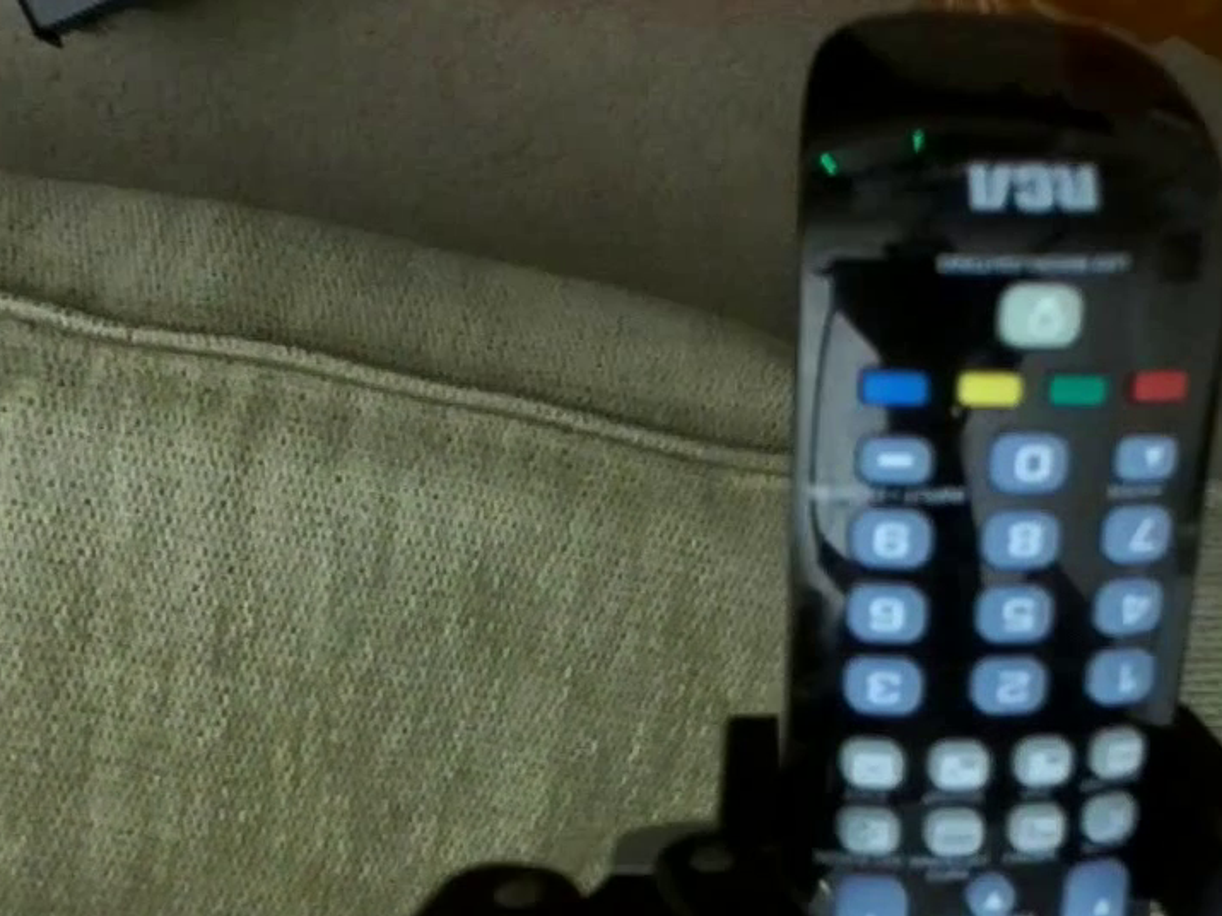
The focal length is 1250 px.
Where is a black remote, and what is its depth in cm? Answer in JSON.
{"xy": [1019, 224], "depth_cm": 13.1}
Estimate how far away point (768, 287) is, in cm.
83.3
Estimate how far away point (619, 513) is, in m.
0.399
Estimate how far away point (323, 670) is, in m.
0.382
